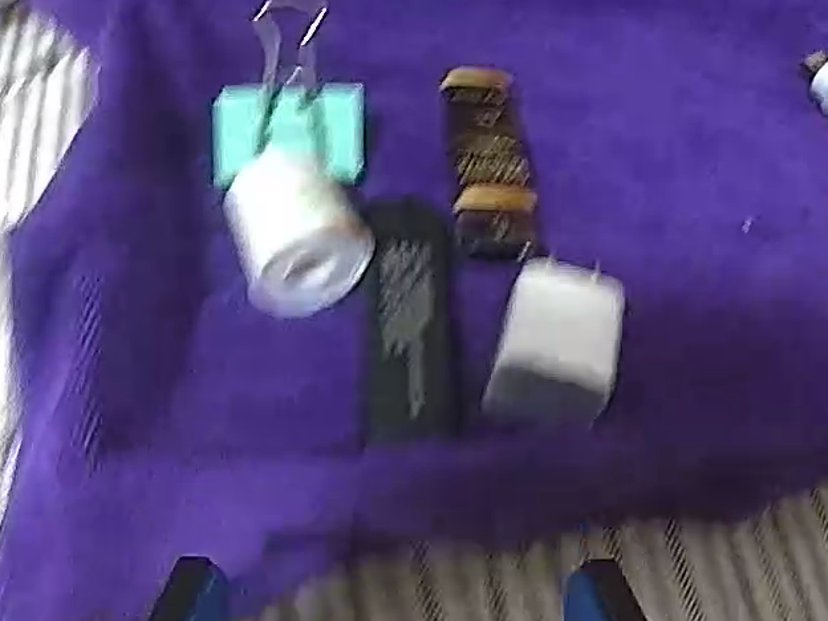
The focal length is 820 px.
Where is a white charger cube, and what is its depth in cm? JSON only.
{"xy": [556, 344], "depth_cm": 18.0}
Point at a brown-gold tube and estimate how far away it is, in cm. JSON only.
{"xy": [491, 159], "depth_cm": 23.4}
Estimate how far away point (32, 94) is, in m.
0.255
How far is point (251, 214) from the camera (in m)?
0.196
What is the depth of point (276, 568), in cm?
15.8
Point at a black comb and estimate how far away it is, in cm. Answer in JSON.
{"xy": [410, 325], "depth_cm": 19.4}
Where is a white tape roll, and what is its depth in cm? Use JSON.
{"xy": [299, 230], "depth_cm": 18.9}
